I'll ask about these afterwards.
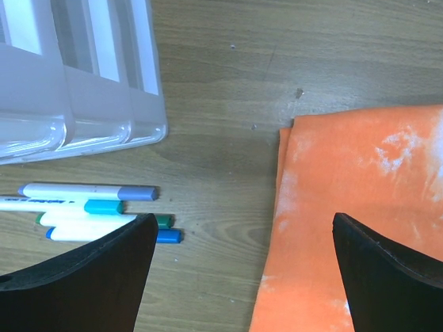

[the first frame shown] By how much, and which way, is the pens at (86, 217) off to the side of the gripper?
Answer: 14.4 cm to the left
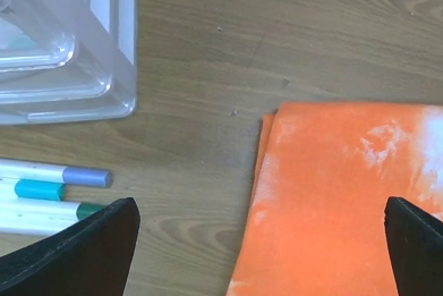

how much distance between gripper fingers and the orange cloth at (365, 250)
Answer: 18.6 cm
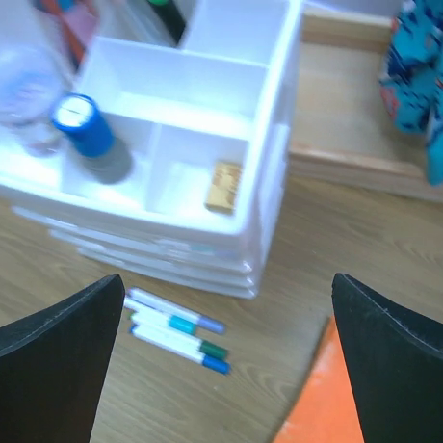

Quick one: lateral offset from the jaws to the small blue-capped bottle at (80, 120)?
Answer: 8.9 cm to the left
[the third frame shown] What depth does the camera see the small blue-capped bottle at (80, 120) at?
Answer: 22.4 cm
